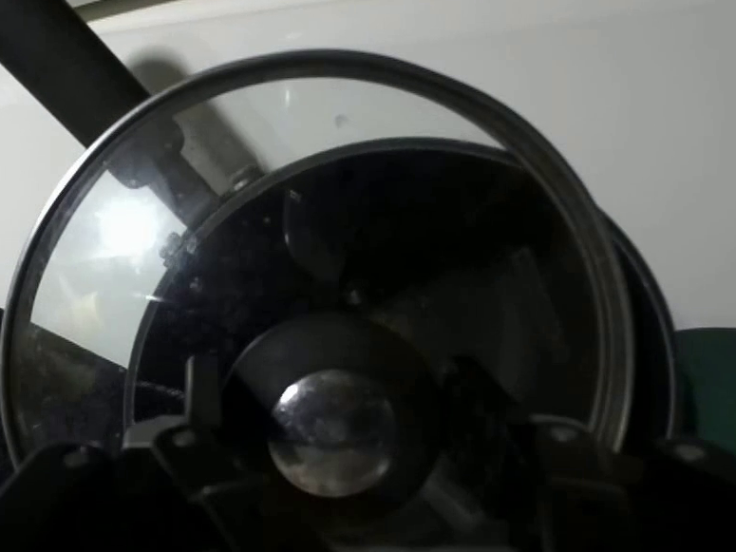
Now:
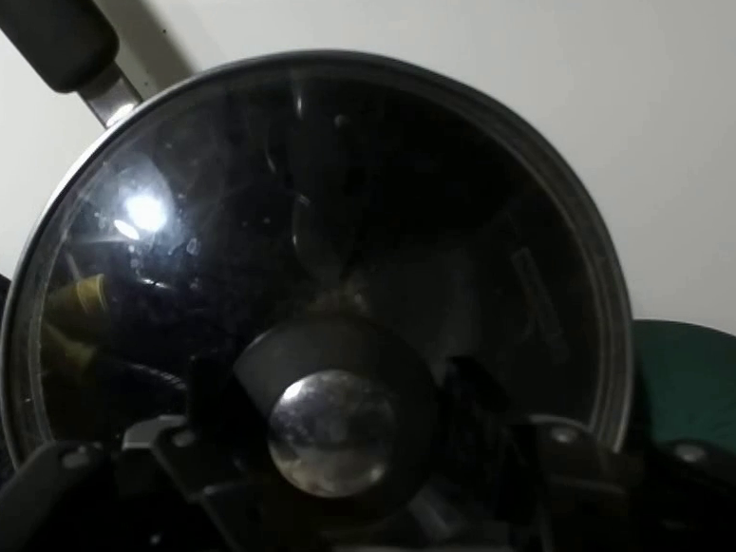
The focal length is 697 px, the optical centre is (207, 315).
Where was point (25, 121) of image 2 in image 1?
hidden
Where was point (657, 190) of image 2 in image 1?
[698, 203]
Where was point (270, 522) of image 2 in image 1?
on the gripper
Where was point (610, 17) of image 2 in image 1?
[636, 43]
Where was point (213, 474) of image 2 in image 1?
on the gripper
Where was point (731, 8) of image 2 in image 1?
out of view
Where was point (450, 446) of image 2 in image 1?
on the gripper
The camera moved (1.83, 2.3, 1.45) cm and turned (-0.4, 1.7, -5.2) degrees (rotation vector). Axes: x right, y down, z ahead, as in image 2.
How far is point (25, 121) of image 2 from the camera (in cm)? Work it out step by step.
In image 1: hidden, so can't triangulate
Depth by eye ≈ 32.1 cm
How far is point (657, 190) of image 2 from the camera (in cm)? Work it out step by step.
In image 1: (698, 203)
Lens distortion: small
Without the rotation = (698, 203) rotated by (0.4, -1.7, 5.2) degrees = (676, 244)
Parallax in y = 244 - 190 = 54 px
Pixels from centre = 244 - 315 = -71 px
Depth = (focal length * move down - pixels from centre * move ahead) / parallax = (697 * 2.3 - (-71) * 1.45) / 54 = (1603.1 - (-102.95)) / 54 = 1706.05 / 54 = 31.6 cm
